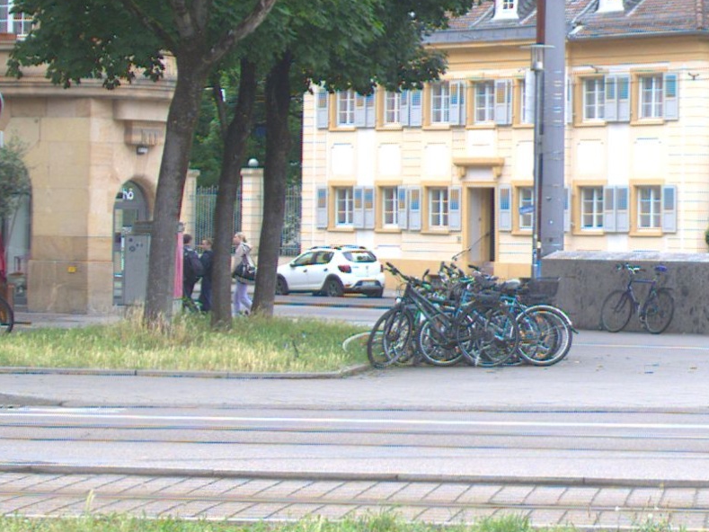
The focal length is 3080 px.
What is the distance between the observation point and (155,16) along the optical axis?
37.1m

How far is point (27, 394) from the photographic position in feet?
84.0

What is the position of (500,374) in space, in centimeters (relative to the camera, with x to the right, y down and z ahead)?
(143, 105, 3010)

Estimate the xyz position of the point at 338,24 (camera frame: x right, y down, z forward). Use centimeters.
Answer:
(-20, -295, 3790)

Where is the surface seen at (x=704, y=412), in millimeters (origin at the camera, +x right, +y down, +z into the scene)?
(2836, 1182, 24887)

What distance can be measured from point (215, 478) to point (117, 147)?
46771 millimetres

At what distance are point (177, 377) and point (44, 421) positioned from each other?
6.34 m

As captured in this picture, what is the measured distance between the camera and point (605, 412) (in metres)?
24.9

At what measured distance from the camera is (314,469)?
17437mm

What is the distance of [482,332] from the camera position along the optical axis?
3291cm

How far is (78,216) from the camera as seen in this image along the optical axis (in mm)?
63221

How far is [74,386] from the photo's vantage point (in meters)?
26.8

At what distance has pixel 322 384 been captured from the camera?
2759 cm

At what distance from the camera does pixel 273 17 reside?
36478 millimetres
